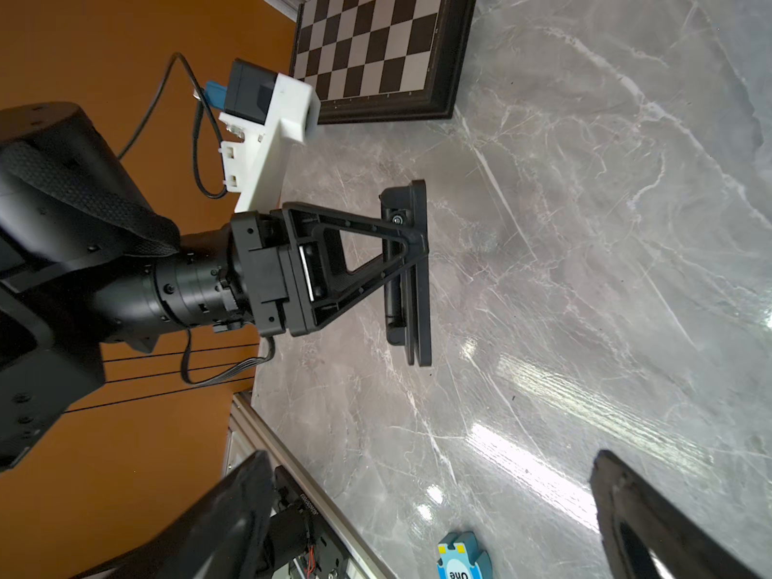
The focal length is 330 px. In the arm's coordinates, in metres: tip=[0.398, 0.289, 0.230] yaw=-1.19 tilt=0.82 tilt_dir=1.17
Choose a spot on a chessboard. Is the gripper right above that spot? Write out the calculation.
Chessboard: pixel (379, 53)
Where the gripper would land: (595, 367)
Gap right in the picture ≈ -0.212 m
Gap up in the picture ≈ 0.325 m
Picture right, in the arm's axes = (cos(yaw), sin(yaw)) = (cos(-1.19), sin(-1.19)) = (0.372, -0.928)
Picture up, in the arm's axes = (-sin(yaw), cos(yaw)) = (0.928, 0.372)
Move = gap right * picture right + gap up * picture up = -0.212 * (0.372, -0.928) + 0.325 * (0.928, 0.372) = (0.223, 0.318) m
New position = tip + move = (0.398, 0.289) + (0.223, 0.318) = (0.621, 0.607) m
Length of the move = sqrt(0.223^2 + 0.318^2) = 0.388 m
Lined up (within 0.02 m)? 0.388 >= 0.02, so no
